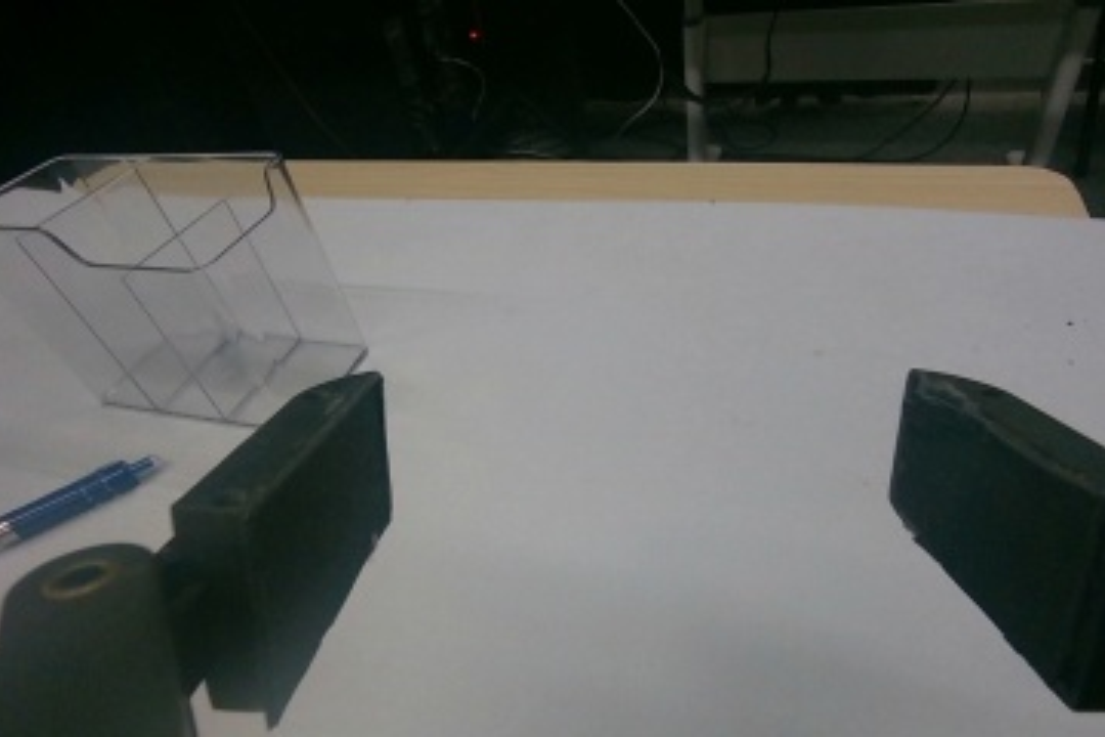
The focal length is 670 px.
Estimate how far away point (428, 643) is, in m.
0.209
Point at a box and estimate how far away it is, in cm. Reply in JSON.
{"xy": [161, 284], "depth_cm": 23.8}
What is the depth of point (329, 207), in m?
0.454
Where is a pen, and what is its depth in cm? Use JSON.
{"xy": [38, 511], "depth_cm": 26.3}
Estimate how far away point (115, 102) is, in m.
1.298
